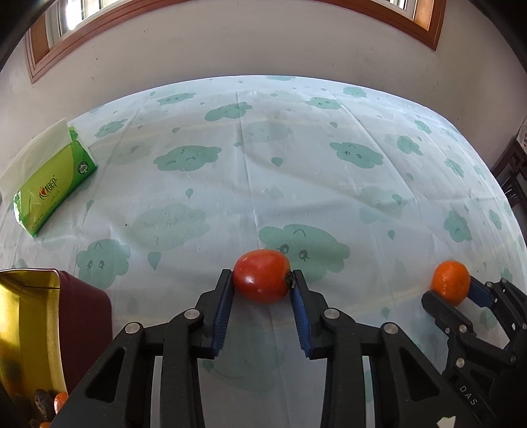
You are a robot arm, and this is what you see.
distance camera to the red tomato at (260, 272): 10 centimetres.
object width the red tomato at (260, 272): 3 centimetres.
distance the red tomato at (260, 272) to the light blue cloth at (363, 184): 14 centimetres.
